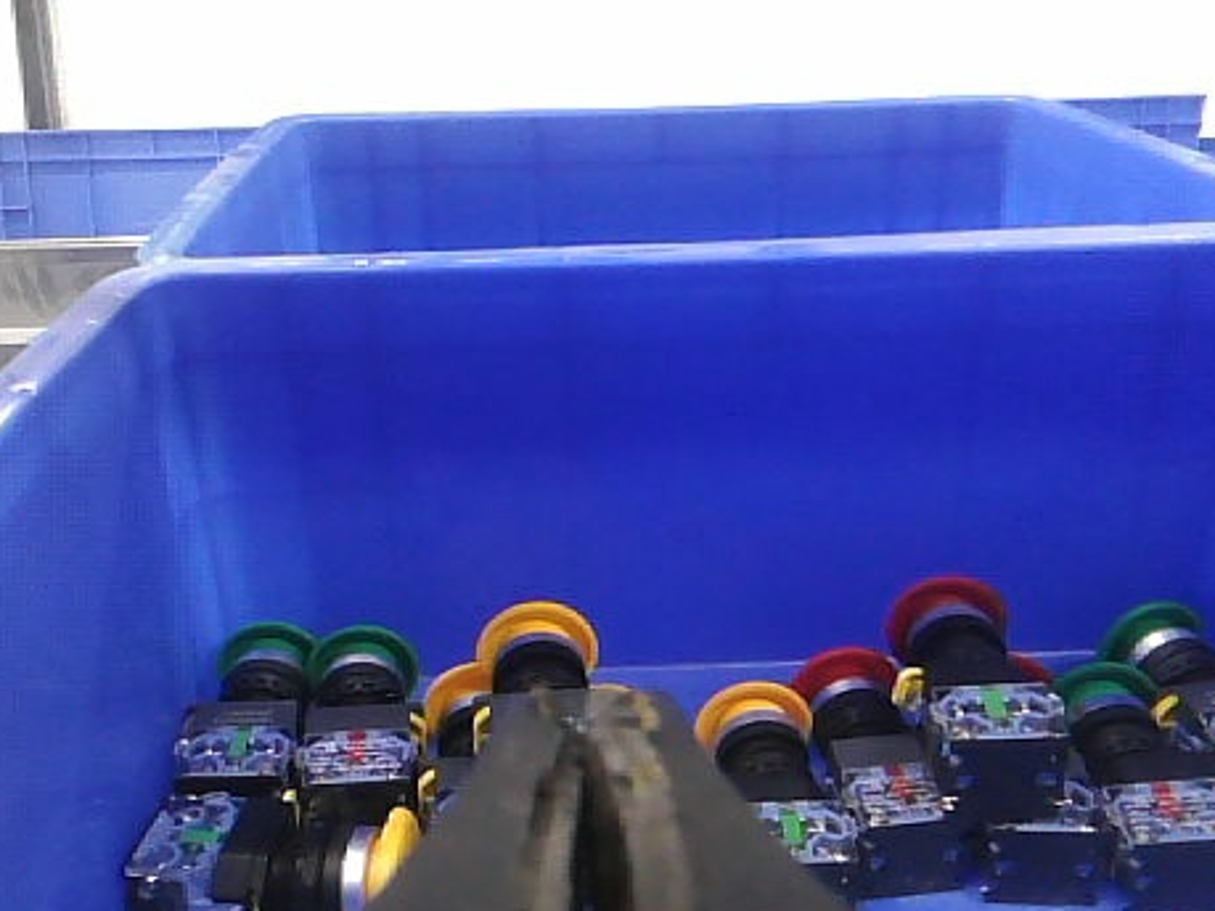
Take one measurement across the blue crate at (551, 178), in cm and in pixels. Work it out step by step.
Physical span ≈ 42.6 cm
Opposite edges: (197, 189), (1208, 160)
Span in the image = √((1208 - 197)² + (189 - 160)²) = 1011 px
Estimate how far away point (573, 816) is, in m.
0.104
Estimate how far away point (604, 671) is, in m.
0.482
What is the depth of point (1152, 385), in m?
0.449
